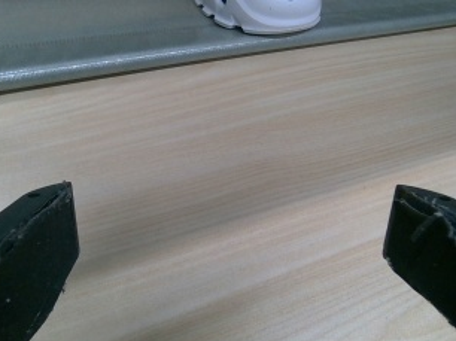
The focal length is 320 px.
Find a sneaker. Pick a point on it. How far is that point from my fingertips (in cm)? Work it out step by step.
Where the fingertips would meet: at (228, 200), depth ≈ 11.4 cm
Sneaker: at (263, 17), depth ≈ 19.8 cm
Ahead = object depth − fingertip depth = 19.8 − 11.4 = 8.4 cm
Right of the fingertips ≈ 2.8 cm
Down from the fingertips ≈ -10.7 cm
Distance = √(ahead² + right² + down²) = √(8.4² + 2.8² + (-10.7)²) = 13.9 cm
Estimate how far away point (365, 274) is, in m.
0.154
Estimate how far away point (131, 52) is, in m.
0.186
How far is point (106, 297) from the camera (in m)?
0.129
